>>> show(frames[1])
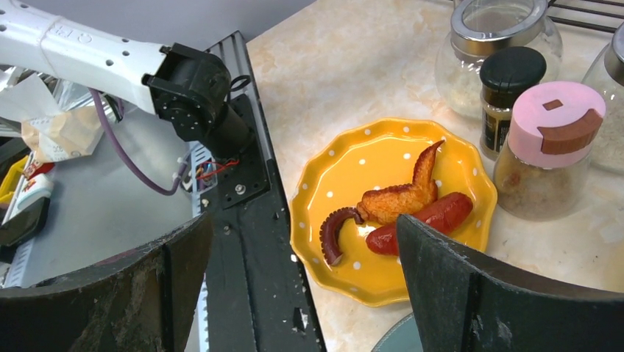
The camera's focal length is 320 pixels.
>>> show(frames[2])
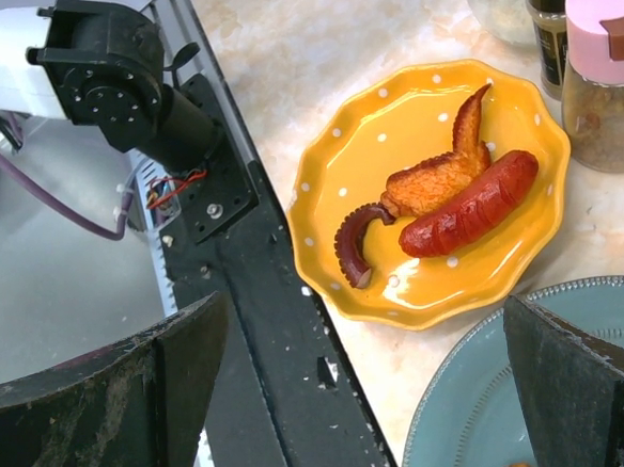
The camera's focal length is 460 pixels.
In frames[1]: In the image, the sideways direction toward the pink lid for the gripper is right.
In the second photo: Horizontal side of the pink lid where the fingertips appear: left
